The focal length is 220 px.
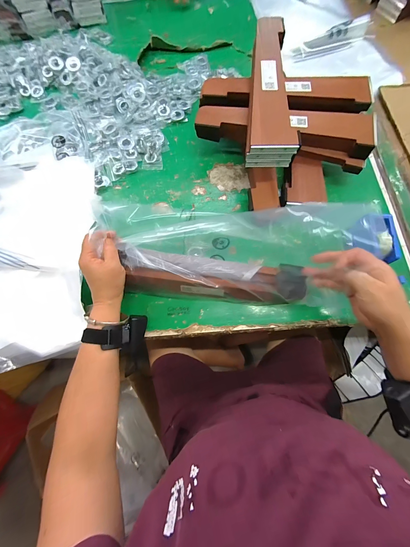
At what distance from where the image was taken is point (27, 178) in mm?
500

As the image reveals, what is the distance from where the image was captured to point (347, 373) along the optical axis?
0.707m

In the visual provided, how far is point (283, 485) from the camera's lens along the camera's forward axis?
0.203 meters

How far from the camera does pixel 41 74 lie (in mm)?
606

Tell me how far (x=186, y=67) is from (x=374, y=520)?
89.8 centimetres

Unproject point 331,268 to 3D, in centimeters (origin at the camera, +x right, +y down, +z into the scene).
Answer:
(19.0, -0.8, 33.7)

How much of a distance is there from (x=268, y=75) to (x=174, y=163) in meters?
0.250

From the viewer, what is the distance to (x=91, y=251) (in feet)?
1.139

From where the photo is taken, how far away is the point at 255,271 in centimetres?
40.2

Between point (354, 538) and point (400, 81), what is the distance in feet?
2.801

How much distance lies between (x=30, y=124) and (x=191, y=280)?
1.981 feet

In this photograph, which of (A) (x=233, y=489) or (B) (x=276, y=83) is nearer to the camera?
(A) (x=233, y=489)

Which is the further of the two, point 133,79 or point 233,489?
point 133,79

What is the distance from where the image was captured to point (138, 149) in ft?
1.749

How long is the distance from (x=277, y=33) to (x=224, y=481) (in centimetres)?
74.5

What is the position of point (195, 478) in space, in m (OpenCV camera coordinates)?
(-0.010, 0.209, 0.229)

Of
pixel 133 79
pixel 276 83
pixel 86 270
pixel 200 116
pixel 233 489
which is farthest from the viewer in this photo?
pixel 133 79

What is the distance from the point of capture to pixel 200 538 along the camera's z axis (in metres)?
0.177

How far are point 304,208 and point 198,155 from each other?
282 mm

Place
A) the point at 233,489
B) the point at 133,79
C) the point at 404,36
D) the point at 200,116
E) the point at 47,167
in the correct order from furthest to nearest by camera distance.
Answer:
the point at 404,36
the point at 133,79
the point at 47,167
the point at 200,116
the point at 233,489

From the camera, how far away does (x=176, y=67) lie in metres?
0.618

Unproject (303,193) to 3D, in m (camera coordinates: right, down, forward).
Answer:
(0.198, -0.161, 0.451)

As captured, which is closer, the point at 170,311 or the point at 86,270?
the point at 86,270
